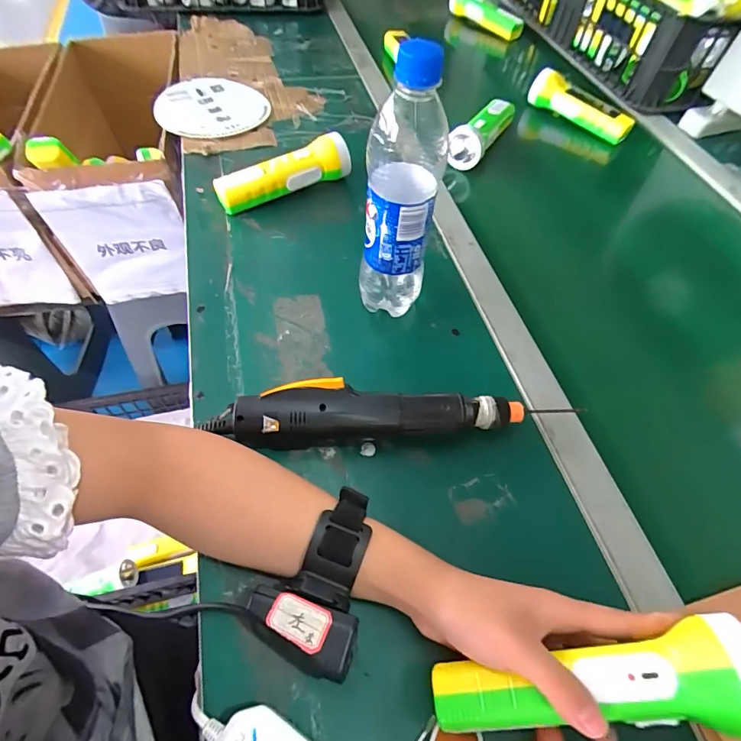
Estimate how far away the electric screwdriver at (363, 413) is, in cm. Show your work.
Opposite edges: (233, 440), (573, 408)
True size across the view ≈ 29.3 cm
Size in the image = sqrt((573 - 233)^2 + (440 - 408)^2) = 342 px
Focal length ≈ 440 px
Distance from the camera = focal length * true size / size in the image = 440 * 29.3 / 342 = 37.7 cm
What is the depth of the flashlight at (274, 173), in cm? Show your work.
Opposite edges: (218, 199), (349, 151)
True size across the view ≈ 17.5 cm
Size in the image = sqrt((349 - 218)^2 + (199 - 151)^2) = 140 px
Distance from the camera = focal length * true size / size in the image = 440 * 17.5 / 140 = 55.0 cm
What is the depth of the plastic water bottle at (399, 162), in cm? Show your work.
Opposite edges: (412, 38), (397, 318)
True size across the view ≈ 24.3 cm
Size in the image = sqrt((412 - 397)^2 + (318 - 38)^2) = 280 px
Distance from the camera = focal length * true size / size in the image = 440 * 24.3 / 280 = 38.2 cm
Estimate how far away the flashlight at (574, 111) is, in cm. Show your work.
Opposite edges: (532, 82), (630, 131)
True size across the view ≈ 17.8 cm
Size in the image = sqrt((630 - 532)^2 + (131 - 82)^2) = 110 px
Distance from the camera = focal length * true size / size in the image = 440 * 17.8 / 110 = 71.2 cm
